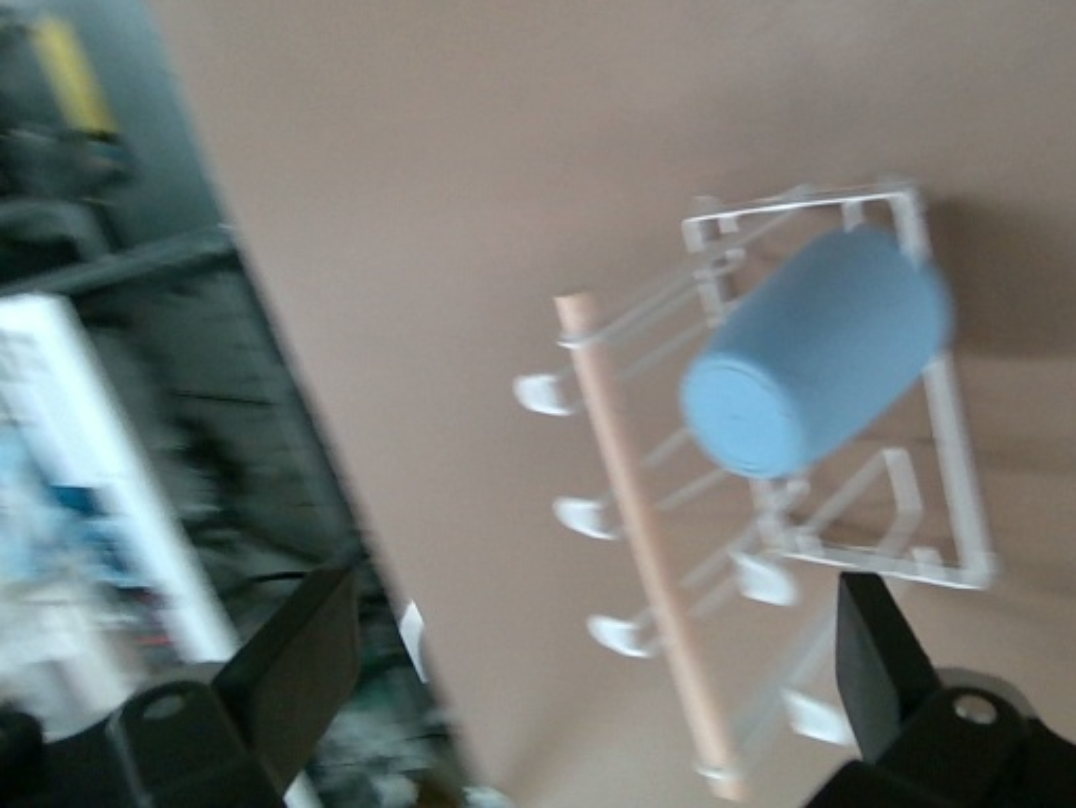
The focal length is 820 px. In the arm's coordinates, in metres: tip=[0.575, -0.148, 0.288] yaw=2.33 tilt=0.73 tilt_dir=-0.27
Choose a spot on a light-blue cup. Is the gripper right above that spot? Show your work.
Light-blue cup: pixel (815, 355)
Going straight down, the gripper lands at: (1012, 226)
Error right in the image ≈ -0.024 m
Error up in the image ≈ -0.011 m
Image right, in the arm's axes = (cos(yaw), sin(yaw)) = (cos(2.33), sin(2.33)) = (-0.688, 0.725)
Image up, in the arm's axes = (-sin(yaw), cos(yaw)) = (-0.725, -0.688)
Move = error right × image right + error up × image up = -0.024 × (-0.688, 0.725) + (-0.011) × (-0.725, -0.688) = (0.024, -0.010) m
Goal = tip + move = (0.575, -0.148) + (0.024, -0.010) = (0.599, -0.158) m
Length of the move = √(0.024² + (-0.010)²) = 0.026 m
Lined up (within 0.02 m)? 0.026 ≥ 0.02, so no
